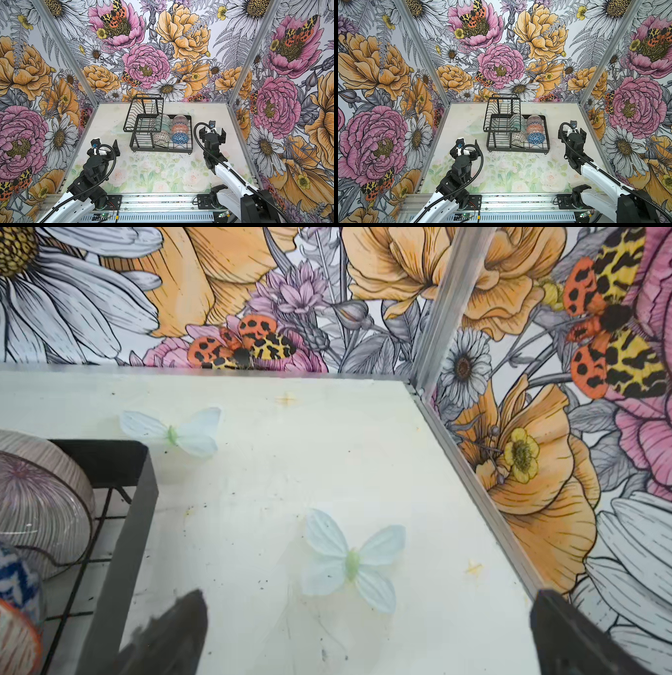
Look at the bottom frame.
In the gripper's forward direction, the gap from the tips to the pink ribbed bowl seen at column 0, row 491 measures 13.8 cm.
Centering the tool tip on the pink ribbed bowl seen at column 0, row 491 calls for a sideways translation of 27.1 cm to the left.
